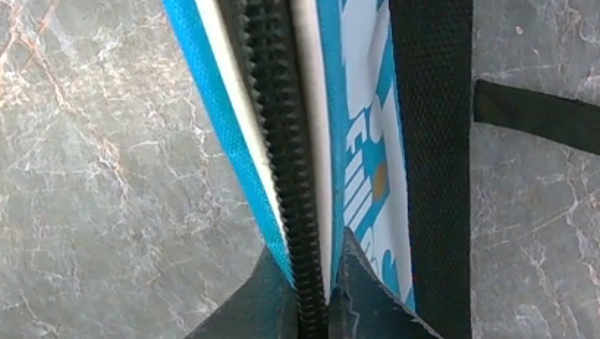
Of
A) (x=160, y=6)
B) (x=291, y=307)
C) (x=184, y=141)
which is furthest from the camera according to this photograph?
(x=184, y=141)

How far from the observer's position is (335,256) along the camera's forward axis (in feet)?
0.323

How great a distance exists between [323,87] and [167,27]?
196 millimetres

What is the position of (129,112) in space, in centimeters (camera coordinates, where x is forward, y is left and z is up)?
(27.3, 7.2, 2.4)

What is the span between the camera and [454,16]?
248mm

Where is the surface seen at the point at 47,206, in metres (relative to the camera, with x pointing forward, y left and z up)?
(0.289, 0.113, -0.016)

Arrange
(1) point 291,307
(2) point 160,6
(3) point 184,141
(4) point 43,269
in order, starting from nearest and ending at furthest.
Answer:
(1) point 291,307
(2) point 160,6
(3) point 184,141
(4) point 43,269

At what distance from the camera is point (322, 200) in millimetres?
88

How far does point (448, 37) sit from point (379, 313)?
0.595 ft

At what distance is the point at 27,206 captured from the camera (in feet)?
0.949

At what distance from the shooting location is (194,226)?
291 mm

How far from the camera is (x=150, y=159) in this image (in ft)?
0.919

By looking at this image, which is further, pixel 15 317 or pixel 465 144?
pixel 15 317

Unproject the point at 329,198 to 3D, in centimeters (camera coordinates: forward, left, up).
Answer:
(8.9, -0.4, -0.4)

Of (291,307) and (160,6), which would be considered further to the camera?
(160,6)

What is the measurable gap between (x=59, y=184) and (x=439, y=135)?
0.168 metres

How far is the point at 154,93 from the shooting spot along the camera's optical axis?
269 millimetres

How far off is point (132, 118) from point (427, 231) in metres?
0.138

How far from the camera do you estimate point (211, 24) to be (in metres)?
0.076

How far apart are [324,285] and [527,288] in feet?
0.762

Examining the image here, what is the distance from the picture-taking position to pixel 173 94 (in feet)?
0.884

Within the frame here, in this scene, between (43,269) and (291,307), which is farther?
(43,269)

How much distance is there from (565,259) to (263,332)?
0.812ft
